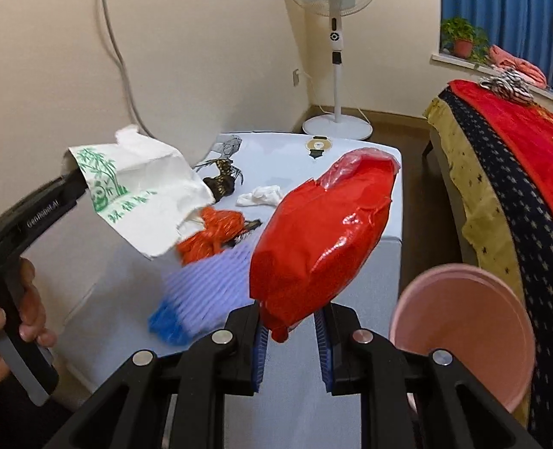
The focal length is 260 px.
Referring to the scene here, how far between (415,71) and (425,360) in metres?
1.656

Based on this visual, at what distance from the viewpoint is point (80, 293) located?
354mm

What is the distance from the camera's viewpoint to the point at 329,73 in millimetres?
1385

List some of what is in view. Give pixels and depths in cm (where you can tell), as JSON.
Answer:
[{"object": "potted plant", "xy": [463, 35], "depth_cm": 101.1}, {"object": "table", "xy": [376, 293], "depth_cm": 32.6}, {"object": "white tissue", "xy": [259, 196], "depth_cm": 48.0}, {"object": "purple foam net", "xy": [206, 290]}, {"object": "white standing fan", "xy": [334, 29], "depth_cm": 101.9}, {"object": "orange net", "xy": [210, 234]}]

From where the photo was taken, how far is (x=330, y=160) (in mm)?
572

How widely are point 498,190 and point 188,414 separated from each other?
0.606 meters

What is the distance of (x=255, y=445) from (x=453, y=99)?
1.109 meters

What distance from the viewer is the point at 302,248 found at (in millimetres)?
71

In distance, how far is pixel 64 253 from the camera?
322 mm

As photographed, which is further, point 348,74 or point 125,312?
point 348,74

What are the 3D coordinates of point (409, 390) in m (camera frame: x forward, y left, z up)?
(0.060, -0.039, -0.050)

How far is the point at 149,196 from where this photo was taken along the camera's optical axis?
6.80 inches

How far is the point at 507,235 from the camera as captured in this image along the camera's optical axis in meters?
0.347

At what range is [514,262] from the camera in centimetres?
31.2

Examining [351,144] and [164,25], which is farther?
[351,144]

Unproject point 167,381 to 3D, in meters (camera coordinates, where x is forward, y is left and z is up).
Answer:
(0.062, 0.032, -0.045)

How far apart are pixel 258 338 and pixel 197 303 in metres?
0.238

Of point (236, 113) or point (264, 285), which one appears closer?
point (264, 285)
